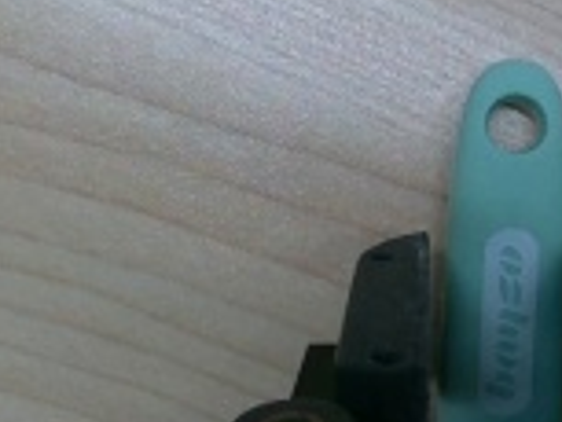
Need depth of the teal handle at pixel (505, 343) from the camera.
A: 15.8 centimeters B: 8.5 centimeters
B

Work out how far pixel (398, 214) is from the camera's viewpoint.
A: 11.1 centimeters B: 18.6 centimeters
A

Work out how far pixel (398, 214) is from the teal handle at pixel (505, 343).
A: 3.1 centimeters B: 1.1 centimeters C: 5.0 centimeters D: 1.9 centimeters
A

Distance from camera to pixel (530, 218): does it exceed 20 centimeters?
A: No B: Yes
A

Length of the straight line joining pixel (508, 379) and pixel (86, 346)?
A: 3.4 centimeters B: 11.5 centimeters C: 21.3 centimeters D: 6.2 centimeters
D

